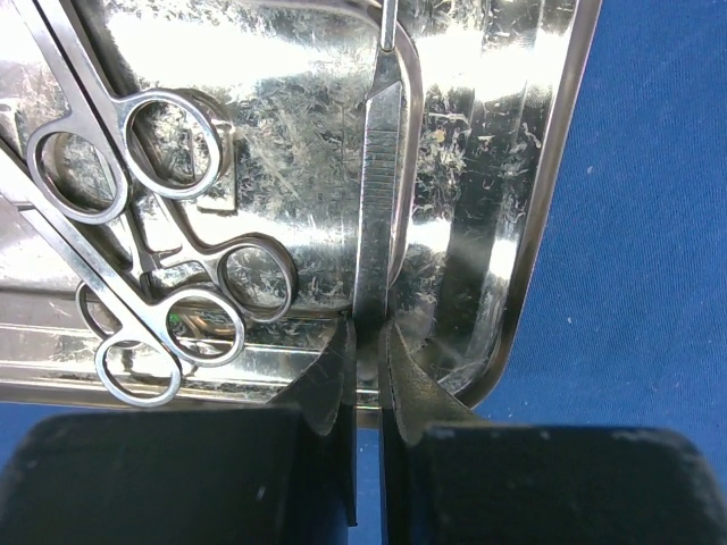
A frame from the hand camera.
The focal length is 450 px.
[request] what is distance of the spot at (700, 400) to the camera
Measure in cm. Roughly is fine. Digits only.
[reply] 16
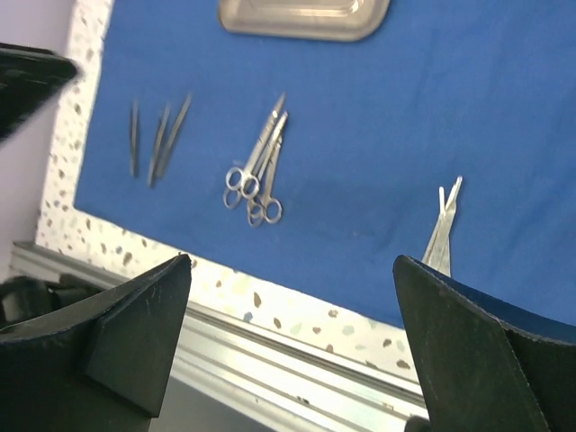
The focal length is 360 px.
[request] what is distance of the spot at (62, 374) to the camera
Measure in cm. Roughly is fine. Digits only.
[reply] 7
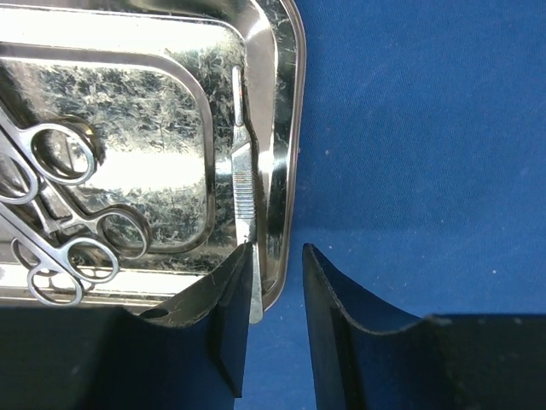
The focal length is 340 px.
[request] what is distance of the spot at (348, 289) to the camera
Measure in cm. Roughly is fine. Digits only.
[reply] 9
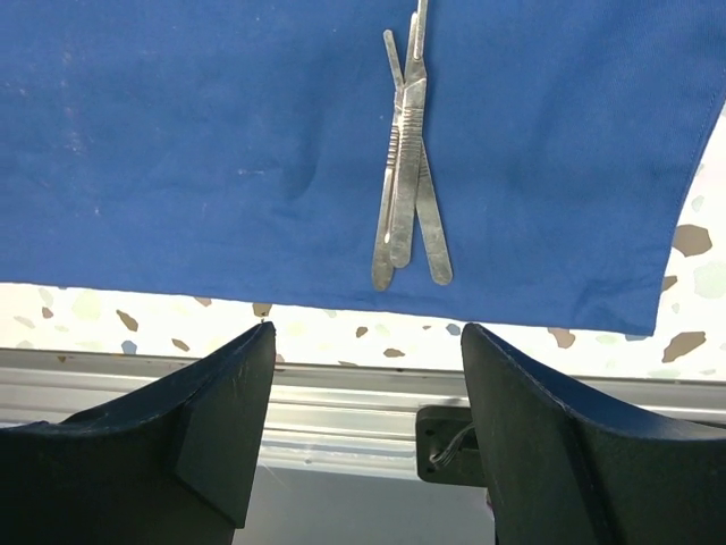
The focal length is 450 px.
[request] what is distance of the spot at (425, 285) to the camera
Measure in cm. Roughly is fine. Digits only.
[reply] 24
